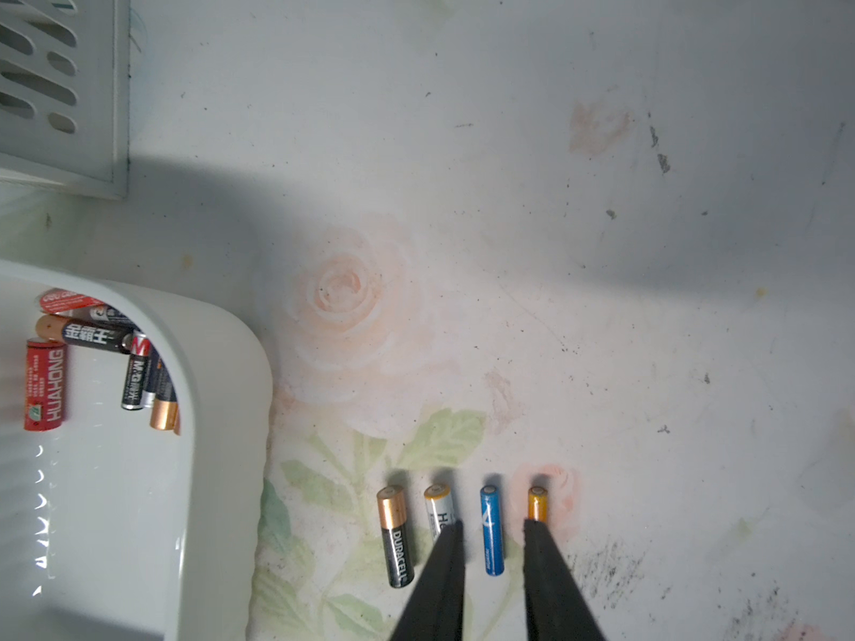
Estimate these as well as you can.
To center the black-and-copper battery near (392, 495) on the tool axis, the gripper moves 4.9 cm left and 7.2 cm down.
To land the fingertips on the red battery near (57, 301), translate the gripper 22.5 cm left, 1.6 cm up and 11.1 cm forward.
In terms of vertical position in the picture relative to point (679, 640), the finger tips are further up.
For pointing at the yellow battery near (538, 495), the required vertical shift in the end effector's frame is down.
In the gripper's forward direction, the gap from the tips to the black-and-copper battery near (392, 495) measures 7.2 cm.
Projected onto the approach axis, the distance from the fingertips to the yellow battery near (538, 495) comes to 7.0 cm.
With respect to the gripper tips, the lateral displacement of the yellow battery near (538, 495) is 2.9 cm right.
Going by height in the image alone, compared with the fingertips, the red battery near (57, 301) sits higher.
